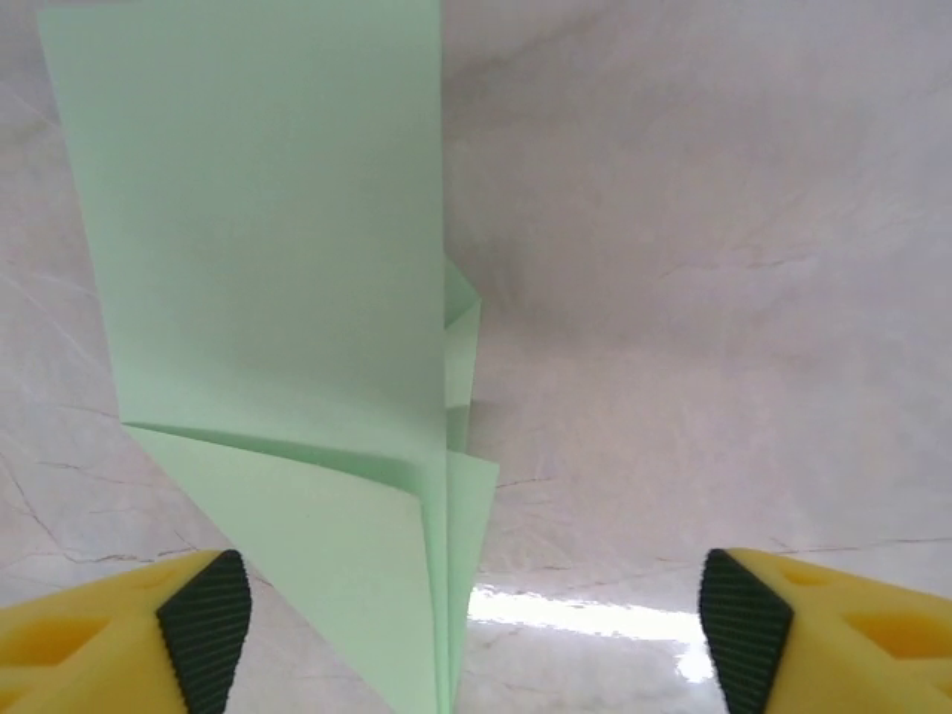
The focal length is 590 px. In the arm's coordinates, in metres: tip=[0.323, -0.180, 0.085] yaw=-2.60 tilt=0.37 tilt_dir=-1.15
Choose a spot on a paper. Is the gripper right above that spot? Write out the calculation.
Paper: at (253, 140)
Going straight down, the gripper lands at: (461, 486)
Gap right in the image ~ -0.048 m
Gap up in the image ~ 0.083 m
Image right, in the arm's axes = (cos(yaw), sin(yaw)) = (cos(-2.60), sin(-2.60)) = (-0.857, -0.516)
Image up, in the arm's axes = (-sin(yaw), cos(yaw)) = (0.516, -0.857)
Move = gap right * image right + gap up * image up = -0.048 * (-0.857, -0.516) + 0.083 * (0.516, -0.857) = (0.084, -0.046) m
New position = tip + move = (0.323, -0.180) + (0.084, -0.046) = (0.407, -0.226) m
Length of the move = sqrt(0.084**2 + (-0.046)**2) = 0.096 m
Lined up (within 0.02 m)? 0.096 >= 0.02, so no
